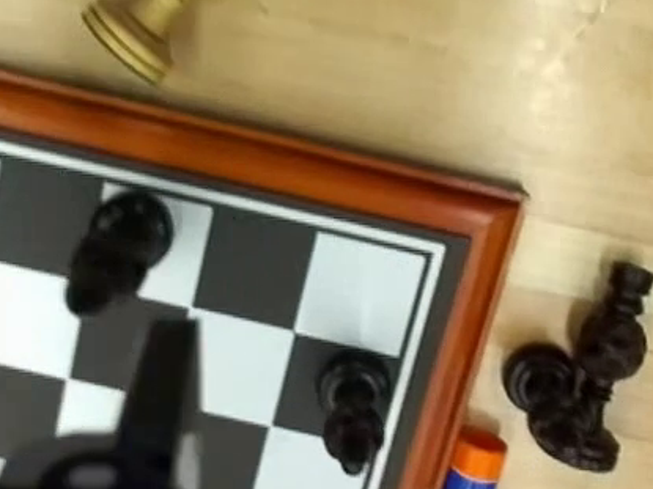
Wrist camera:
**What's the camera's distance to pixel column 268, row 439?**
0.439 meters

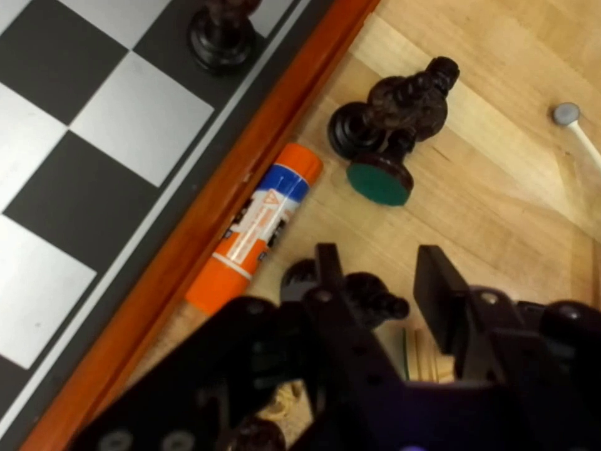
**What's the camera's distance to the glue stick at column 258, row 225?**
0.191 meters

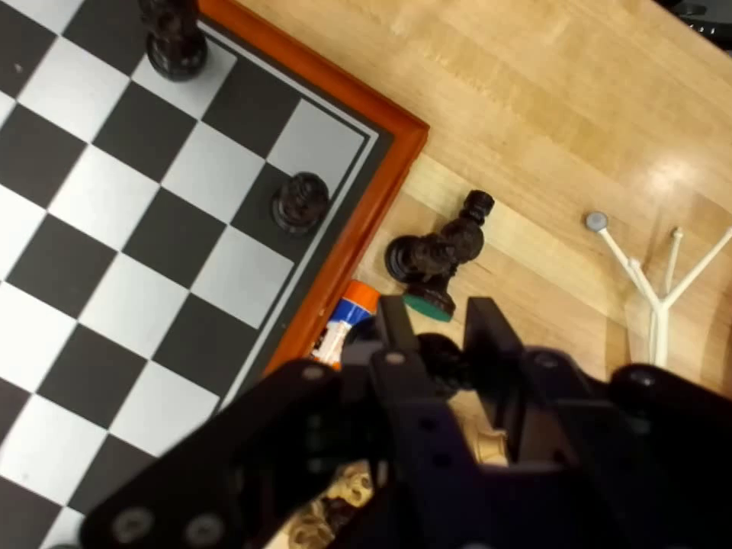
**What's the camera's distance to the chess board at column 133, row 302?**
0.277 meters

